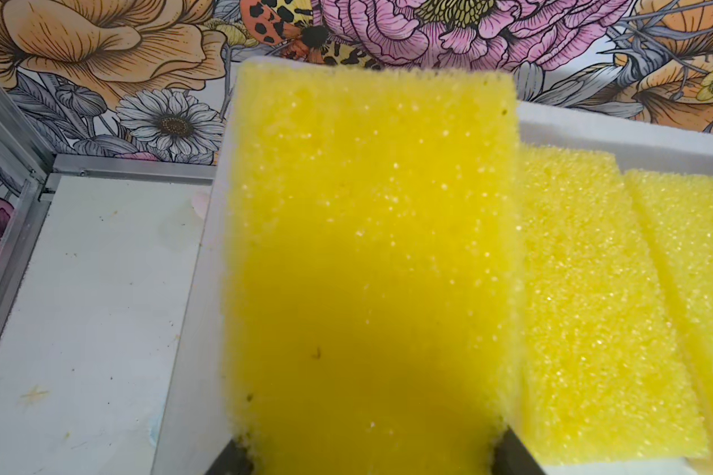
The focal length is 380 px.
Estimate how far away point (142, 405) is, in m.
0.407
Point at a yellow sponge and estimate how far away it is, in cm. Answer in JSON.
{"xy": [610, 393], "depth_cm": 12.7}
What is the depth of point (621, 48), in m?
0.425
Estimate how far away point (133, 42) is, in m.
0.394
